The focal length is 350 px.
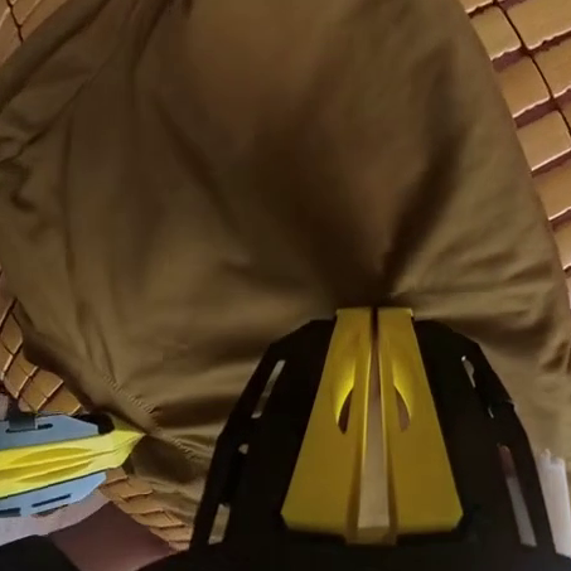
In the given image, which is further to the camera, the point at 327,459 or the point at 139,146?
the point at 139,146

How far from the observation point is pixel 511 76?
10.2cm

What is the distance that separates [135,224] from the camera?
0.519ft

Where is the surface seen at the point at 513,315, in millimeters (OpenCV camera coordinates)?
(96, 12, 129)

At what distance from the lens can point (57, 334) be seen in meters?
0.20

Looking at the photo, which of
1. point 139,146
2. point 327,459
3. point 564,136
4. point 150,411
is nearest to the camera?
point 327,459

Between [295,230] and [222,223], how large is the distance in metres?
0.03

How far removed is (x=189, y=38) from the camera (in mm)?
124

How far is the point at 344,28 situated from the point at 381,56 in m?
0.02

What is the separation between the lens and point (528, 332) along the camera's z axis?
128 mm

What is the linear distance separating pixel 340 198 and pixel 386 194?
0.057 ft

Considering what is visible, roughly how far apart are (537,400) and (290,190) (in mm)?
151

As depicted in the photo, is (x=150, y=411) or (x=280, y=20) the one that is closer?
(x=280, y=20)

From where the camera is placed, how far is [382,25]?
105 millimetres

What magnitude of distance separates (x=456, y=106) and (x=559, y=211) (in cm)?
6.1

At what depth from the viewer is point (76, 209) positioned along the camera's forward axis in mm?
163

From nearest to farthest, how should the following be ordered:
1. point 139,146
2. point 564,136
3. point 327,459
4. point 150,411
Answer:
point 327,459 < point 564,136 < point 139,146 < point 150,411

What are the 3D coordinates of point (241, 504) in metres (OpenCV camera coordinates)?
(-0.010, 0.042, 0.061)

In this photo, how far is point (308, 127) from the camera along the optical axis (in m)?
0.12

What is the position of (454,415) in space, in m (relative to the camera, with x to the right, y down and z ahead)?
(0.037, 0.030, 0.070)

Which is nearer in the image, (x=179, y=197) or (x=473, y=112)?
(x=473, y=112)

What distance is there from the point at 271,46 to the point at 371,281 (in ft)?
0.33

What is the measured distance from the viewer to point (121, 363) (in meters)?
0.19
